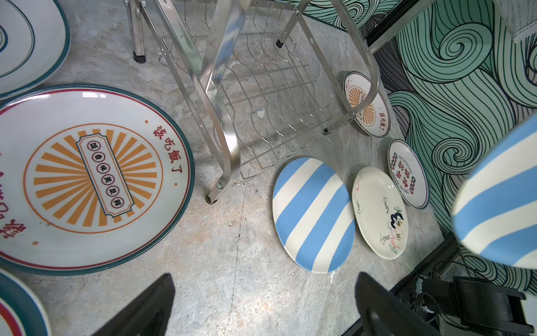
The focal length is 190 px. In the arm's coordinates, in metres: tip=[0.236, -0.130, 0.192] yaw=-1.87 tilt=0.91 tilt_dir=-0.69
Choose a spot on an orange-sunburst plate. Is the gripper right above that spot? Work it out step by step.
Orange-sunburst plate: at (93, 177)
Where the gripper would land: (199, 260)
Gap right in the picture ≈ -0.132 m
Gap up in the picture ≈ 0.087 m
Picture right, in the arm's axes = (cos(yaw), sin(yaw)) = (cos(-1.87), sin(-1.87)) = (-0.295, -0.956)
Picture up, in the arm's axes = (-sin(yaw), cos(yaw)) = (0.956, -0.295)
Move = gap right * picture right + gap up * picture up = -0.132 * (-0.295, -0.956) + 0.087 * (0.956, -0.295) = (0.122, 0.101) m
New position = tip + move = (0.236, -0.130) + (0.122, 0.101) = (0.358, -0.029) m
Length of the move = sqrt(0.122^2 + 0.101^2) = 0.158 m
Lined up (within 0.02 m)? 0.158 >= 0.02, so no
